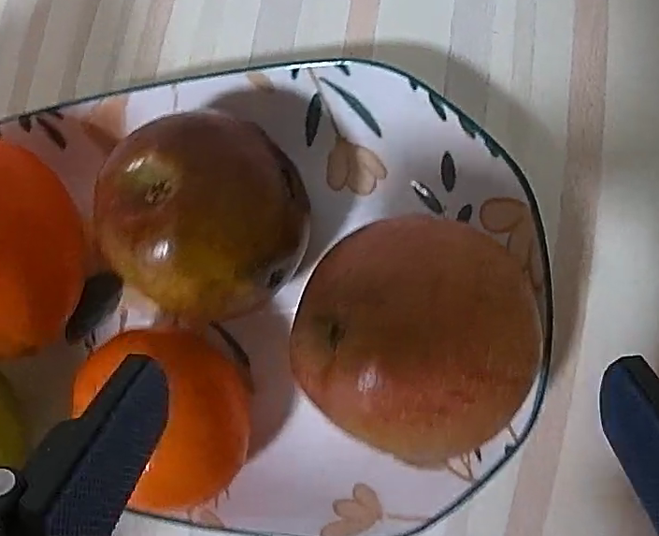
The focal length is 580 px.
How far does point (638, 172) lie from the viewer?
0.581 ft

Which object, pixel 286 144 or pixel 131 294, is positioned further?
pixel 131 294

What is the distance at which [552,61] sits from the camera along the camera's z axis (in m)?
0.186

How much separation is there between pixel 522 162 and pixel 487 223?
32mm

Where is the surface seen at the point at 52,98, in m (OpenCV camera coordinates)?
(-0.138, -0.079, 0.253)

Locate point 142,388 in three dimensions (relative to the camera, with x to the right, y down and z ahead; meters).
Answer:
(-0.037, 0.024, 0.109)

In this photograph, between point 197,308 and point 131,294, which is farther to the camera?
point 131,294

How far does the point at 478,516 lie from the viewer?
0.193m

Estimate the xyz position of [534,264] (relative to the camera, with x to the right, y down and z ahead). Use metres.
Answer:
(0.059, 0.000, 0.159)

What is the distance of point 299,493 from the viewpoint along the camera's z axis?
194 millimetres

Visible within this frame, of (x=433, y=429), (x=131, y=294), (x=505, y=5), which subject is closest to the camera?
(x=433, y=429)

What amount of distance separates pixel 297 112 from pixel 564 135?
93mm

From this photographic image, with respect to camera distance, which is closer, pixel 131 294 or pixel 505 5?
pixel 505 5

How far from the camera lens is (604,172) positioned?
18.1cm

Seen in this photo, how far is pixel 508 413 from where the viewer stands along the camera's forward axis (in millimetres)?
139

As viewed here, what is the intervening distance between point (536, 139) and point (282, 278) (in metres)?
0.098

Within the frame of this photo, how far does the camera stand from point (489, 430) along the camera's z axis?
5.39 inches

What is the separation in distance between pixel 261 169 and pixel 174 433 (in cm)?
8.4

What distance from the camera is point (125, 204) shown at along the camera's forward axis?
15.8cm

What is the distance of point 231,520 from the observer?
19.1 centimetres

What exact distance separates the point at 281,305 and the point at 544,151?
0.351 ft

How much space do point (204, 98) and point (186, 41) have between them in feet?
0.169

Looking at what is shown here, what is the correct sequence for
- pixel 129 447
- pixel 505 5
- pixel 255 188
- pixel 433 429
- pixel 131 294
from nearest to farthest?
1. pixel 129 447
2. pixel 433 429
3. pixel 255 188
4. pixel 505 5
5. pixel 131 294
